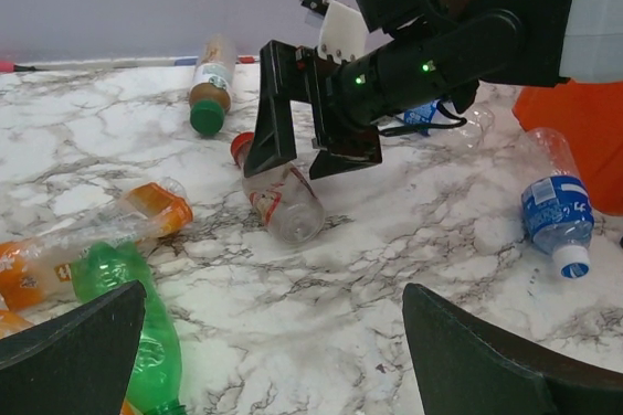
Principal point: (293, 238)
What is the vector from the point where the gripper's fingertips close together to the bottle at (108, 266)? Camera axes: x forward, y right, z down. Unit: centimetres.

(19.0, -13.8, 0.3)

